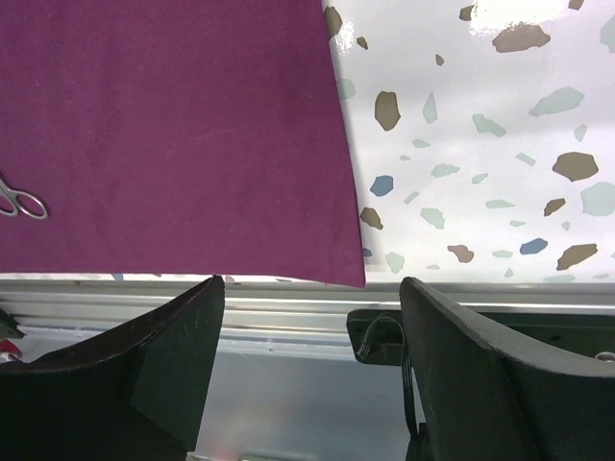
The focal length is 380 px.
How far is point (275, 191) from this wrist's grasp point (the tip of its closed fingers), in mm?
96

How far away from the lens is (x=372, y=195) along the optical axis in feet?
0.729

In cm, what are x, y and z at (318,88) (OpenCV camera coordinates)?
(0.2, -7.1, 18.1)

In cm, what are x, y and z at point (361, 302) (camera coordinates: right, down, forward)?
(3.6, 5.1, 29.7)

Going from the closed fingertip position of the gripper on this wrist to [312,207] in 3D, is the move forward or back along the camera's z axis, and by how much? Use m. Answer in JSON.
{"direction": "forward", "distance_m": 0.084}

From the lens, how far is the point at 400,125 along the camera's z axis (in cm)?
18.8

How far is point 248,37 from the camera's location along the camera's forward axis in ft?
0.560

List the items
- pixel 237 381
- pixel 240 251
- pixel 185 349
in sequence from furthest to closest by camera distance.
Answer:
1. pixel 237 381
2. pixel 240 251
3. pixel 185 349

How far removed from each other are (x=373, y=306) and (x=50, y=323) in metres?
0.380

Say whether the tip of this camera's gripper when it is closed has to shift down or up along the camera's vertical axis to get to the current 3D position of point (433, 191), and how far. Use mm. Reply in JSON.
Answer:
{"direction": "up", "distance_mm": 43}

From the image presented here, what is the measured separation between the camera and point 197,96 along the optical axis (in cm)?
19.6

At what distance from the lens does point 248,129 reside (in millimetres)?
204

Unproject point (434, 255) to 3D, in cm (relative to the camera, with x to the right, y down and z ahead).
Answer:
(7.8, 1.3, 24.7)

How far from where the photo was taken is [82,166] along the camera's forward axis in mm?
247

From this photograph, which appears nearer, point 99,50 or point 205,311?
point 205,311

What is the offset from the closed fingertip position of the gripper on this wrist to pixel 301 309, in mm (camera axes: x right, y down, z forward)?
(-10, 44, 169)

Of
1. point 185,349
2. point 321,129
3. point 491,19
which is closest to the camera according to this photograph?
point 185,349

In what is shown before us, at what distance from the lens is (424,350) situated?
11.6 centimetres

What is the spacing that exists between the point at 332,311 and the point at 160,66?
0.698 feet

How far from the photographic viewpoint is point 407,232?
23.7 cm

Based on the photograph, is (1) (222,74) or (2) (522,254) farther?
(2) (522,254)

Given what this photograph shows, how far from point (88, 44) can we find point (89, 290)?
25.5cm

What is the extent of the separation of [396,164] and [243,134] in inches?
3.34

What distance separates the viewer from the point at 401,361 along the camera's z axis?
1.089 ft

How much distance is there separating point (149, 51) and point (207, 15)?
1.48 inches

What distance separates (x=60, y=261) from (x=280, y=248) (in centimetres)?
21.5

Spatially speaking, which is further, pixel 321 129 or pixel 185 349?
pixel 321 129
